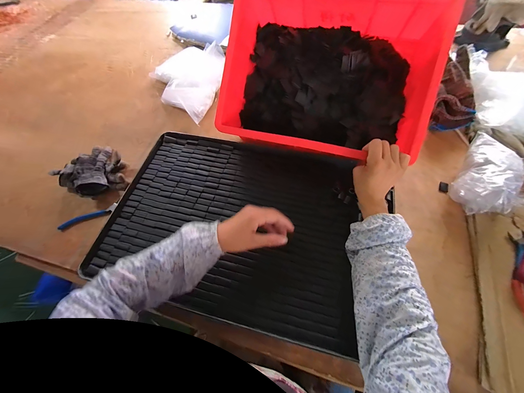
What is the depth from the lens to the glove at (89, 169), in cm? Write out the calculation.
Edge pixels: (48, 174), (121, 158)
Physical span parallel to the image plane ≈ 18.7 cm
Span in pixels = sqrt((121 - 48)^2 + (174 - 158)^2) = 75 px
Focal length ≈ 220 px
Distance from the camera = focal length * physical span / span in pixels = 220 * 18.7 / 75 = 54.9 cm
